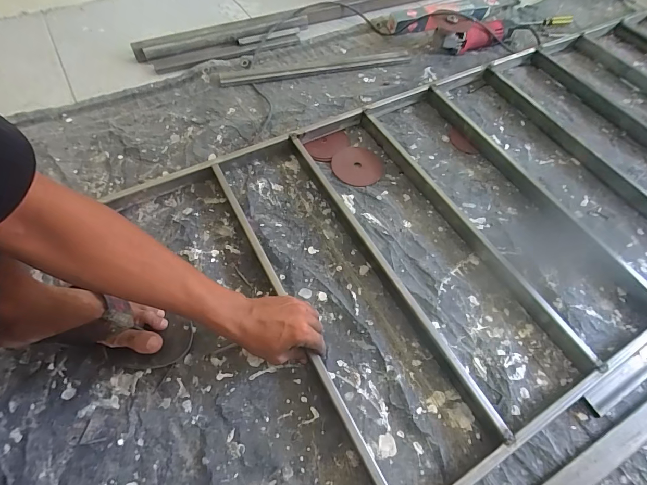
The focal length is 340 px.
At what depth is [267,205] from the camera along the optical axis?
0.640 m

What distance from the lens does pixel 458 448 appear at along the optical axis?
448 millimetres

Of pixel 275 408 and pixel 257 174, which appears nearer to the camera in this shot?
pixel 275 408

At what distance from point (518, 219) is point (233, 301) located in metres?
0.540

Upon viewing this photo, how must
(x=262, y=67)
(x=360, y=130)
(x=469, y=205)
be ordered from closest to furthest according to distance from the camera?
1. (x=469, y=205)
2. (x=360, y=130)
3. (x=262, y=67)

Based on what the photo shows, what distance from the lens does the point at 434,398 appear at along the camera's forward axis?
474 millimetres

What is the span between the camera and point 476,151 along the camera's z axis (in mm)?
742

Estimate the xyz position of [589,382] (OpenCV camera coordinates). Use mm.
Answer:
(358, 189, 463)

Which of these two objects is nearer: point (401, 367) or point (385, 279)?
point (401, 367)

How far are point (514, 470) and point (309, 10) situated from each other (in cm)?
111.8

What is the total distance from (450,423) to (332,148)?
1.741 feet

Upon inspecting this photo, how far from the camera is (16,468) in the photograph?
1.375 feet

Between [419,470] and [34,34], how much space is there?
4.283 ft

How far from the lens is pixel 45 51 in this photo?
0.874 m

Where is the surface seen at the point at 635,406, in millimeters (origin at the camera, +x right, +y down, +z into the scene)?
(432, 227, 476)

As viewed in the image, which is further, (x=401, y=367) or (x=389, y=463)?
(x=401, y=367)

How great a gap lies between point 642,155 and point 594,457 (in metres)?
0.660

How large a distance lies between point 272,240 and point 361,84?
1.623 feet

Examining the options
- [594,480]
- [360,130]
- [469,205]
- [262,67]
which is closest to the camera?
[594,480]

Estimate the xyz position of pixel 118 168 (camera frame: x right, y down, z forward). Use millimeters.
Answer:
(-397, -143, 666)

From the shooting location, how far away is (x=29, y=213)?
30.6 cm

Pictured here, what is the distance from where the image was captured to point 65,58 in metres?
0.878

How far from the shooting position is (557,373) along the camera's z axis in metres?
0.502
